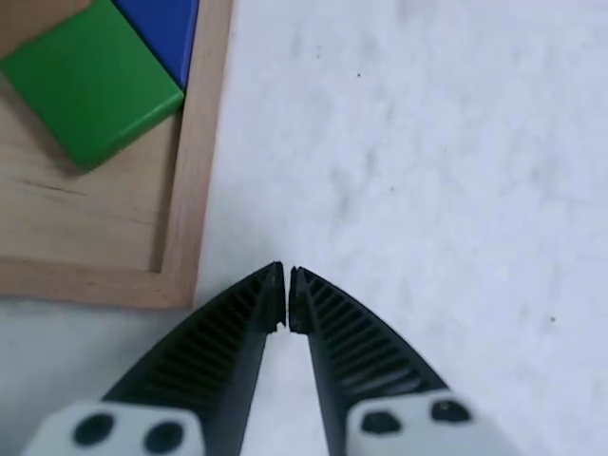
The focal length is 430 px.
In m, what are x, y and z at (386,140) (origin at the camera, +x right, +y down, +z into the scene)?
(0.029, -0.027, 0.145)

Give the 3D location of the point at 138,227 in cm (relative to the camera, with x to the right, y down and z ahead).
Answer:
(-4.7, 0.2, 12.6)

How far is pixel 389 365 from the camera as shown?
0.089 m

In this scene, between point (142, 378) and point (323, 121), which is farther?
point (323, 121)

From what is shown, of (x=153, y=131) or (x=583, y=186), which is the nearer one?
(x=153, y=131)

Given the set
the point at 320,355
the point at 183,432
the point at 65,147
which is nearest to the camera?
the point at 183,432

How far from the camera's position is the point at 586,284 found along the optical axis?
0.152m

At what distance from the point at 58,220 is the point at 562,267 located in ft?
0.537

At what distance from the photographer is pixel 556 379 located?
0.483 ft

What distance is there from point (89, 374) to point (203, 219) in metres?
0.055

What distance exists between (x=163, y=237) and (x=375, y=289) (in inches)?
2.68

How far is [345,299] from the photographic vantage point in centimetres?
11.0

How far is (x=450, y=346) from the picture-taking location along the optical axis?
14.2 centimetres

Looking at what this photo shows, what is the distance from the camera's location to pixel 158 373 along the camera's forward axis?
0.088 metres

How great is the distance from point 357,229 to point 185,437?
0.085 metres

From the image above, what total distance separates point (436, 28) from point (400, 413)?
13.0 cm

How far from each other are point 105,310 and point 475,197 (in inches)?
4.86

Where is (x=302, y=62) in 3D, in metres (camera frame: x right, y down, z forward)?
(0.001, -0.052, 0.142)

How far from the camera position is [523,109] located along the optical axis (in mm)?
154

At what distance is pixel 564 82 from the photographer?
0.158m

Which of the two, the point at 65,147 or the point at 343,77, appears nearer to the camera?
the point at 65,147

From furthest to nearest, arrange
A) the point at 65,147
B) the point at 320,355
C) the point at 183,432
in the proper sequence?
the point at 65,147 → the point at 320,355 → the point at 183,432

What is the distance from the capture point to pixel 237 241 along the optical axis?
0.439 feet
